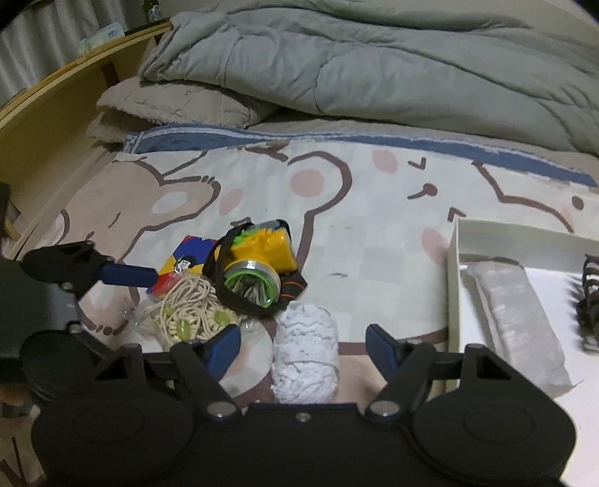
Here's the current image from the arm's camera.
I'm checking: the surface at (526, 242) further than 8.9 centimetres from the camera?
Yep
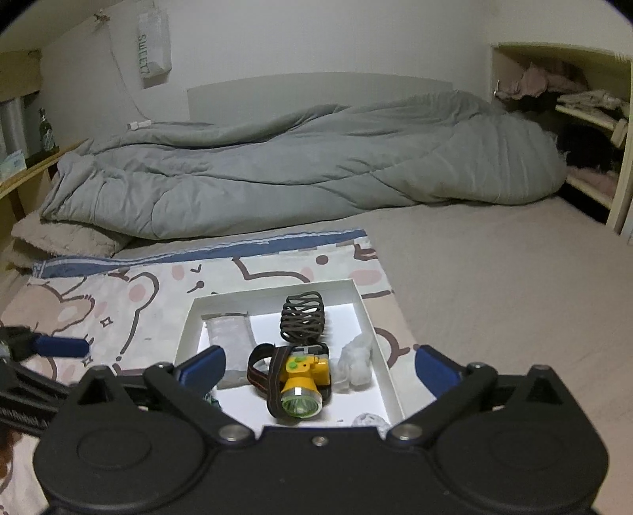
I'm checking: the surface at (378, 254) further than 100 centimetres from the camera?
Nope
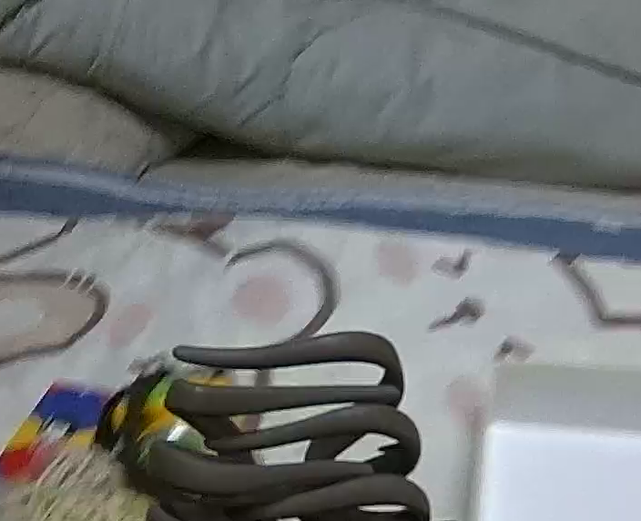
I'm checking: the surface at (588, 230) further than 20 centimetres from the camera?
Yep
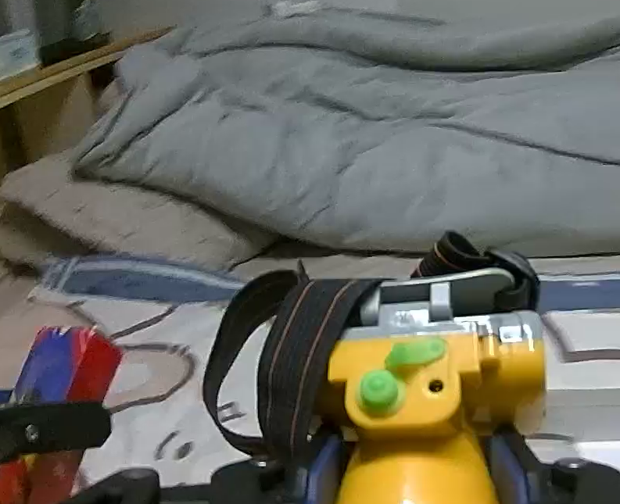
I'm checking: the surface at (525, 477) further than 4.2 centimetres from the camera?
Yep
